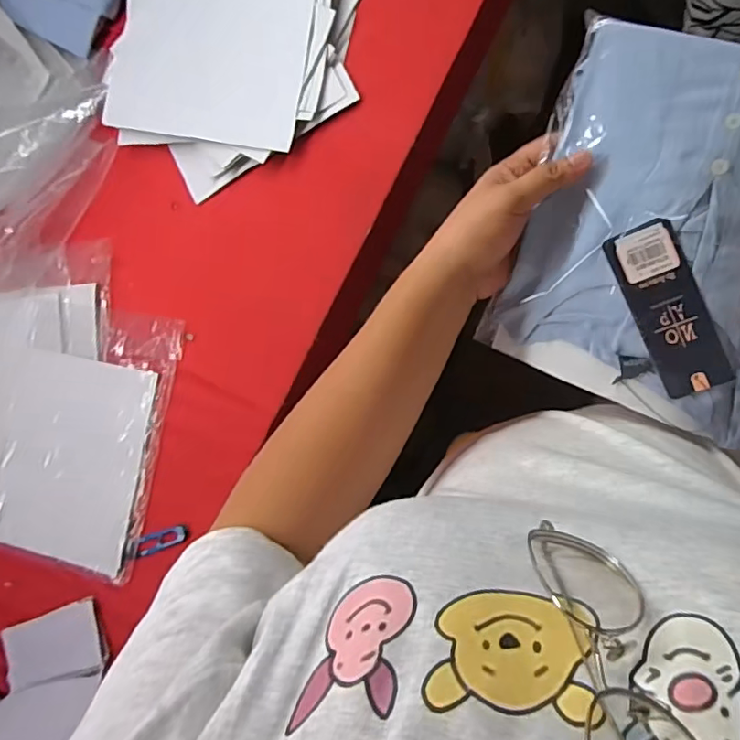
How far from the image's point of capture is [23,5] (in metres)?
0.757

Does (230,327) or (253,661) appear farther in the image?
(230,327)

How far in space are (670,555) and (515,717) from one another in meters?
0.088

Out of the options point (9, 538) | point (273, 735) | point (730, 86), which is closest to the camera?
point (273, 735)

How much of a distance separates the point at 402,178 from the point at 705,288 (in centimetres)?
41.1

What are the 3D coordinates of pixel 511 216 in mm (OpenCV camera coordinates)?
(101, -110, 354)

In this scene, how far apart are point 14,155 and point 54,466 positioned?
0.414 meters

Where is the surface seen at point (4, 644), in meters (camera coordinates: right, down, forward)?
(-0.446, 0.331, 0.828)

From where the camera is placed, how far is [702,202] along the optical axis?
1.024 ft

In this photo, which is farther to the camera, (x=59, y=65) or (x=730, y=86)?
(x=59, y=65)

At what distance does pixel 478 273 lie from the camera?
0.373 meters

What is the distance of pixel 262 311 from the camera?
0.741 meters

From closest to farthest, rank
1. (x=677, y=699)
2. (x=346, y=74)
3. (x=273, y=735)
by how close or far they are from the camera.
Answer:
(x=677, y=699) → (x=273, y=735) → (x=346, y=74)

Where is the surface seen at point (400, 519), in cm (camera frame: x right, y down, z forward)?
(1.8, 6.9, 27.3)

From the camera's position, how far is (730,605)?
19.1cm

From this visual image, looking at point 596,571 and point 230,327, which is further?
point 230,327

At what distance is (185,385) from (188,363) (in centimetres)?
2.9

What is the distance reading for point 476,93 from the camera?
3.098 feet

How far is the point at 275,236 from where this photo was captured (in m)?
0.715

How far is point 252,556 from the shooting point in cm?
34.8

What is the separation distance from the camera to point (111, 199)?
768 mm

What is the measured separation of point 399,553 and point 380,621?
33 millimetres

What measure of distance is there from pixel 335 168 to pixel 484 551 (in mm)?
556
